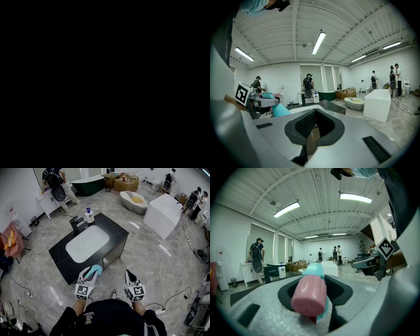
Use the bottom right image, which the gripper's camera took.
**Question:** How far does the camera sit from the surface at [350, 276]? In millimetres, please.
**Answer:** 1773 millimetres

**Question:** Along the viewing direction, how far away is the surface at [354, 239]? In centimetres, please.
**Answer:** 455.9 centimetres

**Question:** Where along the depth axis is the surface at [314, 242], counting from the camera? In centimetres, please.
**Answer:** 535.2 centimetres

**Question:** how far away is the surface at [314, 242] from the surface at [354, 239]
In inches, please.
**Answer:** 179.2 inches

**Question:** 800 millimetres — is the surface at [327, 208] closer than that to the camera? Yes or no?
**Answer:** no

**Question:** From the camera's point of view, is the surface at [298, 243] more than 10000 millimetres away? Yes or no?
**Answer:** no

